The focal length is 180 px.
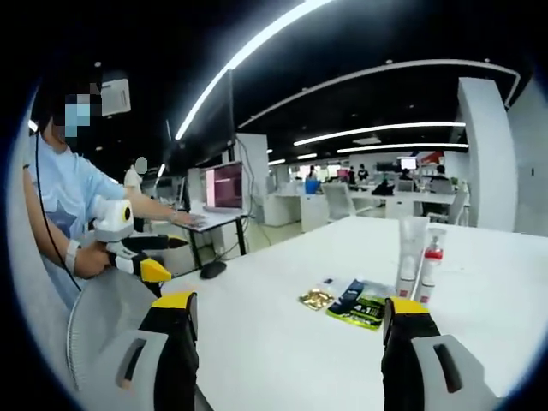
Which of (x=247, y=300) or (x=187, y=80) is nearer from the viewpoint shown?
(x=247, y=300)

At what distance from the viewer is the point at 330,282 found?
427mm

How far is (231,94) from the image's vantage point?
1.852 feet

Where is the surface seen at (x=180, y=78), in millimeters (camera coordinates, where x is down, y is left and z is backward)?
(-1900, 1468, -1658)

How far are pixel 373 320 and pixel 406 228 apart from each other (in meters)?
0.179

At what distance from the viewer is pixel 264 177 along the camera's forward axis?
4.535 metres

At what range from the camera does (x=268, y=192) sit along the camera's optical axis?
159.71 inches

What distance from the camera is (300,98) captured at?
10.260ft

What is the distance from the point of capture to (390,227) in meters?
0.839

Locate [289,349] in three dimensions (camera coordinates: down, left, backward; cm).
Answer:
(21.7, -0.7, -23.2)

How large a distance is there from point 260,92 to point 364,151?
3.895 meters

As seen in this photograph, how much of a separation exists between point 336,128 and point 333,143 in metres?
0.727

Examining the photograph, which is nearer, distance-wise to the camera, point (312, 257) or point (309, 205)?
point (312, 257)

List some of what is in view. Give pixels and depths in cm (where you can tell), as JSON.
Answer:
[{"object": "dark blue packet", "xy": [349, 295], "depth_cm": 35.5}, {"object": "clear bottle", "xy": [431, 261]}, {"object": "pale tube", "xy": [409, 245], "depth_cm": 26.8}, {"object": "gold packet", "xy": [315, 298], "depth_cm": 37.1}, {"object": "green packet", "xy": [365, 310], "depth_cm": 29.6}]

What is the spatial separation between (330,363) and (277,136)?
558.0 centimetres

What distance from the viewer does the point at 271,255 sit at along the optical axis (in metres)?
0.640

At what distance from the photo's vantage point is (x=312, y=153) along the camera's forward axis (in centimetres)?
539.3

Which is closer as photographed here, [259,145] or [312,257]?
[312,257]
